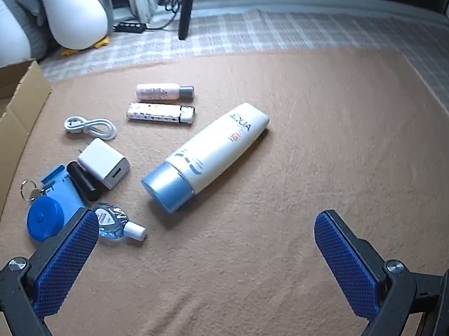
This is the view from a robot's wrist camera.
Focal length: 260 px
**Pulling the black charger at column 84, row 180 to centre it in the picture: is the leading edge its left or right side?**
right

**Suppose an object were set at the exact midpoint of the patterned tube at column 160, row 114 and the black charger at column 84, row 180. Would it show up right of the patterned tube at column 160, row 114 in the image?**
no

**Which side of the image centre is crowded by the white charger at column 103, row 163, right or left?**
left

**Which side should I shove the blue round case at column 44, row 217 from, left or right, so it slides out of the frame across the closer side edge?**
right

